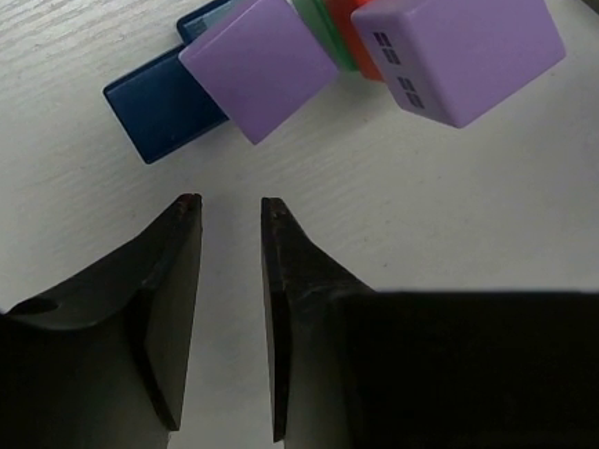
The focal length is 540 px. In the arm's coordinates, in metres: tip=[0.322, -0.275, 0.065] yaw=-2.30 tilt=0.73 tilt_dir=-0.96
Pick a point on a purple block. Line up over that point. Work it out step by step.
Purple block: at (460, 35)
Where the gripper would land: (207, 168)
Gap right in the image ≈ 0.042 m
Gap up in the image ≈ 0.046 m
Image right, in the arm's axes = (cos(yaw), sin(yaw)) = (cos(-2.30), sin(-2.30)) = (-0.666, -0.746)
Image up, in the arm's axes = (-sin(yaw), cos(yaw)) = (0.746, -0.666)
Move = gap right × image right + gap up × image up = 0.042 × (-0.666, -0.746) + 0.046 × (0.746, -0.666) = (0.006, -0.062) m
Goal = tip + move = (0.322, -0.275) + (0.006, -0.062) = (0.328, -0.337) m
Distance to move = √(0.006² + (-0.062)²) = 0.062 m
Lined up already (within 0.02 m)? 0.062 ≥ 0.02, so no
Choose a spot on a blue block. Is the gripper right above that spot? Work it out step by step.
Blue block: at (163, 108)
Where the gripper would land: (207, 168)
Gap right in the image ≈ -0.016 m
Gap up in the image ≈ 0.024 m
Image right, in the arm's axes = (cos(yaw), sin(yaw)) = (cos(-2.30), sin(-2.30)) = (-0.666, -0.746)
Image up, in the arm's axes = (-sin(yaw), cos(yaw)) = (0.746, -0.666)
Move = gap right × image right + gap up × image up = -0.016 × (-0.666, -0.746) + 0.024 × (0.746, -0.666) = (0.029, -0.004) m
Goal = tip + move = (0.322, -0.275) + (0.029, -0.004) = (0.351, -0.279) m
Distance to move = √(0.029² + (-0.004)²) = 0.029 m
Lined up (within 0.02 m)? 0.029 ≥ 0.02, so no
